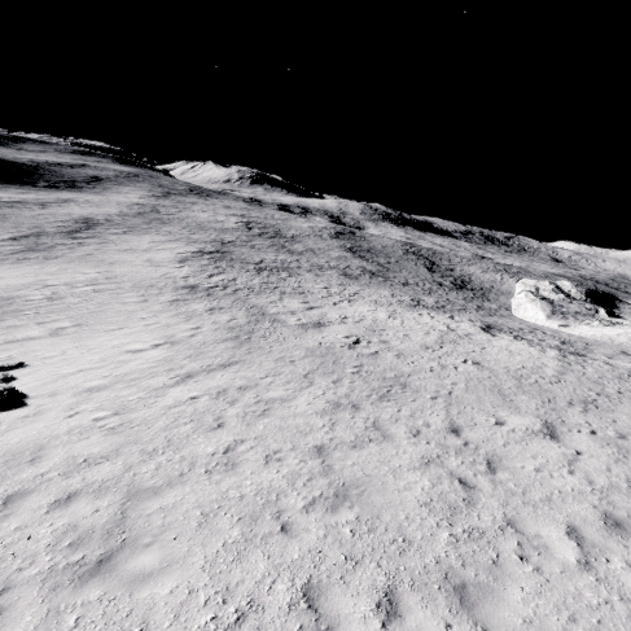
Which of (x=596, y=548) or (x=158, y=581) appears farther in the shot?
(x=596, y=548)

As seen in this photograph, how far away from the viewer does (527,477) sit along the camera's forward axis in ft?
32.2

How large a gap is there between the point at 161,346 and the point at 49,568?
12.6 m

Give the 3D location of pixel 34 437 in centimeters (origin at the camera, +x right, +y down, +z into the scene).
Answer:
(-690, 295, 1016)

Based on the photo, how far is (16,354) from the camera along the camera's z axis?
17093 millimetres

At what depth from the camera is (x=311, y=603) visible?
608 cm

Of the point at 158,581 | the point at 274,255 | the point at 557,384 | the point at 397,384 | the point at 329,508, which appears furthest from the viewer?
the point at 274,255

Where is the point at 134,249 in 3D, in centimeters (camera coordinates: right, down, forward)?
(-2162, -794, 4786)

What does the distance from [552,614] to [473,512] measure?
2.16 m

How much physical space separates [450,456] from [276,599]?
575 centimetres

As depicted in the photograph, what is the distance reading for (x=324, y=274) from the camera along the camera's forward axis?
5155cm

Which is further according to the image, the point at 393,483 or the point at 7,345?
the point at 7,345

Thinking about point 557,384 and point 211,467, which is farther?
point 557,384

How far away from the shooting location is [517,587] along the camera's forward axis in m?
6.67

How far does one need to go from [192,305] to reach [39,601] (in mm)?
23179

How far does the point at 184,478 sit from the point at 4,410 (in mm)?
6979

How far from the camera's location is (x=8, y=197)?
67633mm

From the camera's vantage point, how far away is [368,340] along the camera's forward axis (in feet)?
73.3

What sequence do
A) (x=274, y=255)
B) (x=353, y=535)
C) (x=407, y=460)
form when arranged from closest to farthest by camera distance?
1. (x=353, y=535)
2. (x=407, y=460)
3. (x=274, y=255)

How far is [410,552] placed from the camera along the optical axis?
23.4 feet

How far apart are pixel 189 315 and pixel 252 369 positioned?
10.8 meters

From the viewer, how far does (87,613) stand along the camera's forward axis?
5.70 metres

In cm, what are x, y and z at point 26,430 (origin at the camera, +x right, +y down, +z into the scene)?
(-734, 289, 1049)
